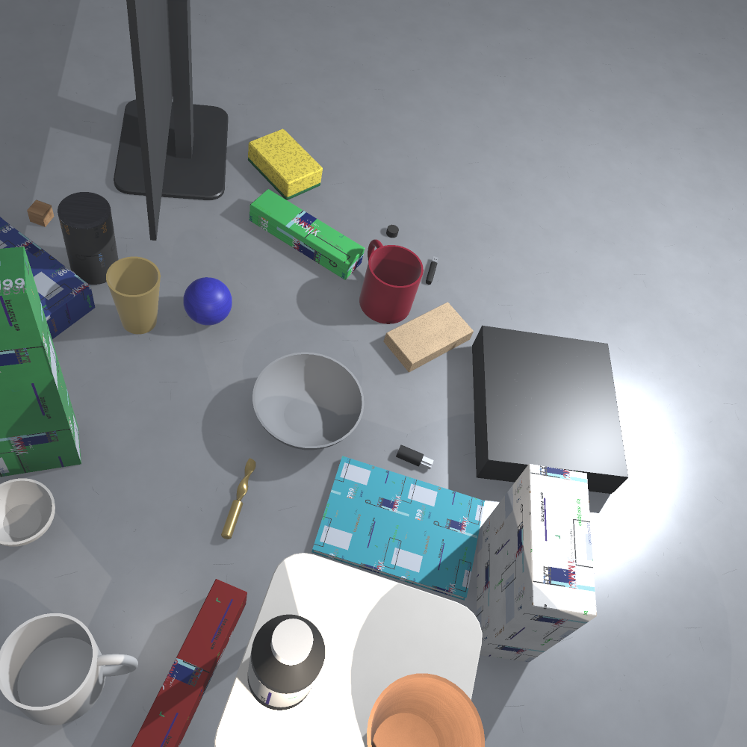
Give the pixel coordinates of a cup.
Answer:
[135,282]

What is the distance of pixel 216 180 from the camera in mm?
1228

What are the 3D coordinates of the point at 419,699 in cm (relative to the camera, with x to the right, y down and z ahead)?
(3.8, 26.8, 63.0)

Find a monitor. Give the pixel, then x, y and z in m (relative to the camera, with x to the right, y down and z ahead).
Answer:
(155, 95), at (-0.263, -0.334, 0.925)

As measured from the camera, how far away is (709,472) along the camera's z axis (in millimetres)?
1097

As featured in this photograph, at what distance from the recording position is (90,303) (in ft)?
3.451

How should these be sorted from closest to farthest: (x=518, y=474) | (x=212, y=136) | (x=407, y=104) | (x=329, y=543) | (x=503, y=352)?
(x=329, y=543) < (x=518, y=474) < (x=503, y=352) < (x=212, y=136) < (x=407, y=104)

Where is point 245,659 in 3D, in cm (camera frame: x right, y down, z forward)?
(-11.0, 24.5, 65.7)

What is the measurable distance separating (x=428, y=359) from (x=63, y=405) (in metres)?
0.503

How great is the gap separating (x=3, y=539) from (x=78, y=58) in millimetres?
887

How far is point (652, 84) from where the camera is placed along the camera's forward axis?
5.282 feet

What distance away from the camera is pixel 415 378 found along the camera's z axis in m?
1.098

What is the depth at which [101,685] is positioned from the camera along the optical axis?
0.802 metres

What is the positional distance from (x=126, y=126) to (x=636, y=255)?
881 millimetres

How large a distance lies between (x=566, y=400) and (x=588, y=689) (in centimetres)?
37.0

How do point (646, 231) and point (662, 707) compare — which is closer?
point (662, 707)

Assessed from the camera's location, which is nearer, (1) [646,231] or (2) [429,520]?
(2) [429,520]

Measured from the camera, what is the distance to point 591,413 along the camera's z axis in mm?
1052

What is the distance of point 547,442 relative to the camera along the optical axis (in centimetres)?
101.3
